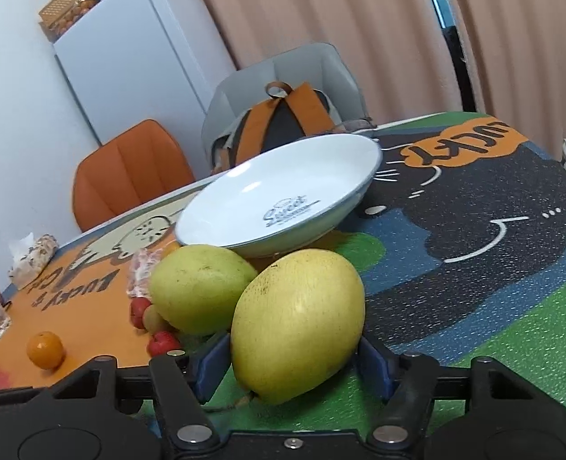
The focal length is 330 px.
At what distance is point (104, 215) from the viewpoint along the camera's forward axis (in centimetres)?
109.6

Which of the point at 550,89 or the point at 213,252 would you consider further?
the point at 550,89

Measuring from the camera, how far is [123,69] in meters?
1.038

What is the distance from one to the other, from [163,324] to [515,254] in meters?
0.249

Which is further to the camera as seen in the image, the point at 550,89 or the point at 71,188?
the point at 550,89

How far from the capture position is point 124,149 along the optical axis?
1.119 metres

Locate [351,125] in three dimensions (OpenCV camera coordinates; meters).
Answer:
(0.096, -0.150, 0.454)

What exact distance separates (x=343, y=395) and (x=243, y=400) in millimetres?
57

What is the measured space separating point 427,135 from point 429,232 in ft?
0.668

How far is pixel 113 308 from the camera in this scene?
31.8 cm

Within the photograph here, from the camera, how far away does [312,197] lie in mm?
327

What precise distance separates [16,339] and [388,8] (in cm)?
165.5

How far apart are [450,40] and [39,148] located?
1.790 meters

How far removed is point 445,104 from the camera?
1359mm

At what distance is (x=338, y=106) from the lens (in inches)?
29.27

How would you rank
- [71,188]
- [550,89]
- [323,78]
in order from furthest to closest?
1. [550,89]
2. [71,188]
3. [323,78]

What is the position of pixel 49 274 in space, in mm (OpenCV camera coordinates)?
(-480, 80, 558)

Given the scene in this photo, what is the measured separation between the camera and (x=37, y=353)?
24.8 centimetres

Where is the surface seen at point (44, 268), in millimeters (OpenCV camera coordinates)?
(-554, 76, 624)

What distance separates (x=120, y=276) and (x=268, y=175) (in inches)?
8.74

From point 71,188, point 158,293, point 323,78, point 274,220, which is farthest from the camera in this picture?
point 71,188

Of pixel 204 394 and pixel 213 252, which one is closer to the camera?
pixel 204 394

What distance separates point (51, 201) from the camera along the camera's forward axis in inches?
37.90
